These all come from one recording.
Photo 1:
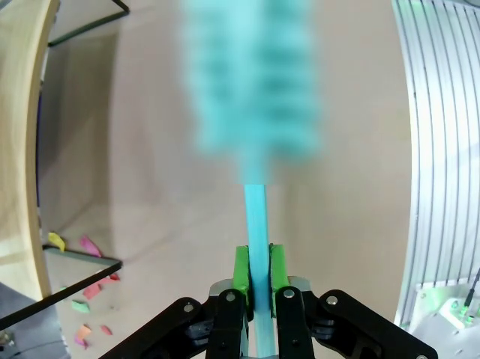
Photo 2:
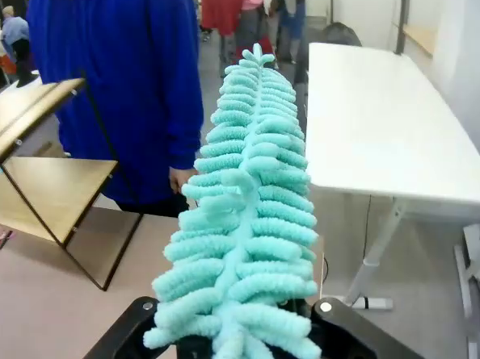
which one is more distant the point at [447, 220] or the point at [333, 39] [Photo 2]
The point at [333, 39]
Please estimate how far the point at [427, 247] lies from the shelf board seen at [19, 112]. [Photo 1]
64.0 centimeters
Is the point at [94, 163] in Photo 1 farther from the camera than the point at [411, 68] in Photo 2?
No
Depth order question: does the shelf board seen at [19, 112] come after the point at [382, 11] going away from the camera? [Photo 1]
No
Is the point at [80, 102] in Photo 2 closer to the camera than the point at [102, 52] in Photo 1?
No
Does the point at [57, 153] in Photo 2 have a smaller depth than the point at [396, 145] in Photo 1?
No
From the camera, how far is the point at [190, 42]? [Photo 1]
33.6 centimeters
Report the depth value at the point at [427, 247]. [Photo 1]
41.1 centimeters
